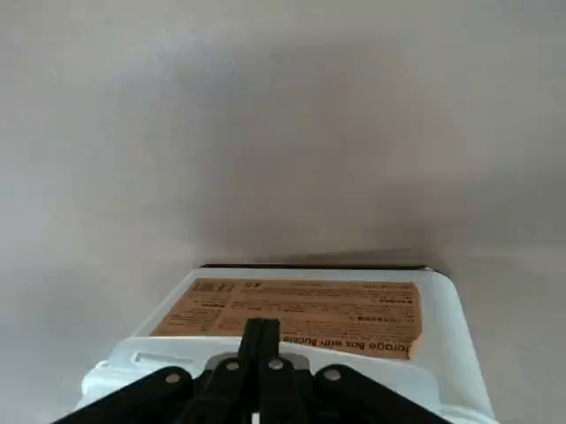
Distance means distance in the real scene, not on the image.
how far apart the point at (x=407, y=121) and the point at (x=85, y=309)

~359 millimeters

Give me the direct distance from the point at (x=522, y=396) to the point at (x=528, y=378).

~20 millimeters

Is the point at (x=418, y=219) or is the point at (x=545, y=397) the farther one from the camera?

the point at (x=545, y=397)

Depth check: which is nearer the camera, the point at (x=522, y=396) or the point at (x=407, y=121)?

the point at (x=407, y=121)

